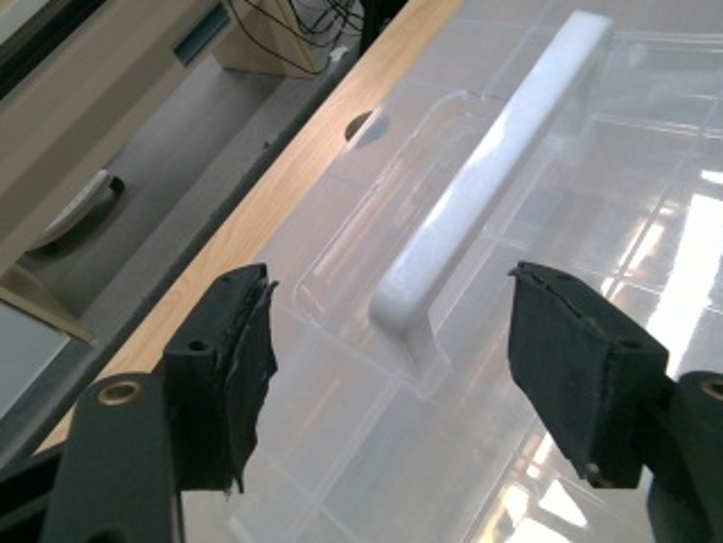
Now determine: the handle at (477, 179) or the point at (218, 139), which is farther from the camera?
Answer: point at (218, 139)
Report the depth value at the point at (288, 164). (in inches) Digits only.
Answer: 21.4
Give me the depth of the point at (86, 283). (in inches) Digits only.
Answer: 62.9
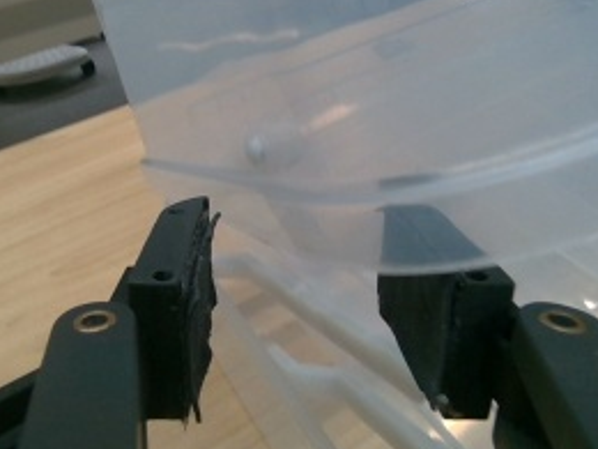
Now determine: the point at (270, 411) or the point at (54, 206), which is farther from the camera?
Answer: point at (54, 206)
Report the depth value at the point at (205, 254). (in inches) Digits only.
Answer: 3.7
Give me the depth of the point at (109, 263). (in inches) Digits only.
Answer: 12.7
